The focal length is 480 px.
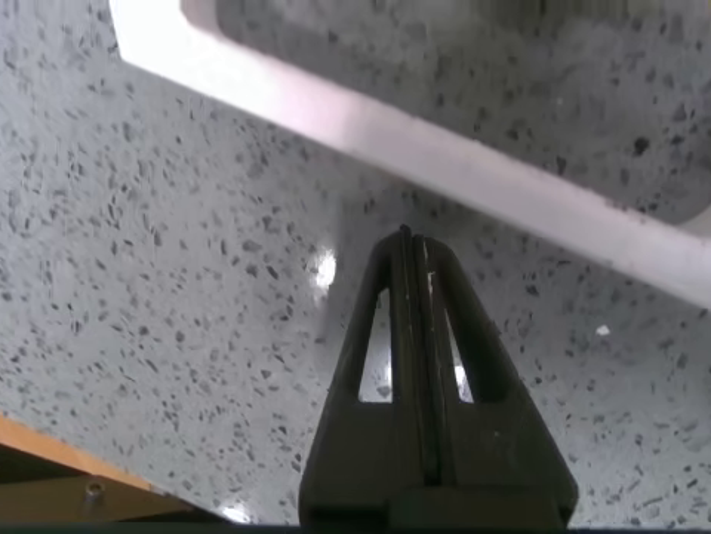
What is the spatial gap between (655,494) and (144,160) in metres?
0.17

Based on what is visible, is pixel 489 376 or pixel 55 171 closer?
pixel 489 376

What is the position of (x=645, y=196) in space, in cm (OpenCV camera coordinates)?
(7.2, -1.7, 11.6)

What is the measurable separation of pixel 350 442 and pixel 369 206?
7.1 cm

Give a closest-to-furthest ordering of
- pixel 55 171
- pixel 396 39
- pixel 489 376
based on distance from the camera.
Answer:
pixel 489 376
pixel 396 39
pixel 55 171

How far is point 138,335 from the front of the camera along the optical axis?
15.3cm

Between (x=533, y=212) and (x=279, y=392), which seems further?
(x=279, y=392)

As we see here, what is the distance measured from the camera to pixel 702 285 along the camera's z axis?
8.8 cm

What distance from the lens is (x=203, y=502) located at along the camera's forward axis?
0.539 feet

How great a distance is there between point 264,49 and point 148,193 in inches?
2.08

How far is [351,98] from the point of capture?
0.09m

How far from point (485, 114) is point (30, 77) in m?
0.13

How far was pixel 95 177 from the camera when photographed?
143 millimetres

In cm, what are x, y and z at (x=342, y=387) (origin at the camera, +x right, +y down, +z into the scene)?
(-0.2, 2.1, 8.3)

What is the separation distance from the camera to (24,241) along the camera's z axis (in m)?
0.15

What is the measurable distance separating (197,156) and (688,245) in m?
0.12

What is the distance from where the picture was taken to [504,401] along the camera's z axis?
0.08 metres

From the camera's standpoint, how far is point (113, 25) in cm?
13.2

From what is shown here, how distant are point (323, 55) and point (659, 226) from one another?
87 millimetres

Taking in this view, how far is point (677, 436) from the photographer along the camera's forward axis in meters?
0.13

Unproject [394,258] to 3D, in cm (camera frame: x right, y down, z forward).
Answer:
(0.9, -0.2, 11.2)

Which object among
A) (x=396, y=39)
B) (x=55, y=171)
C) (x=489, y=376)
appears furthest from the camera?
(x=55, y=171)

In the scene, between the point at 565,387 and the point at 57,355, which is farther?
the point at 57,355
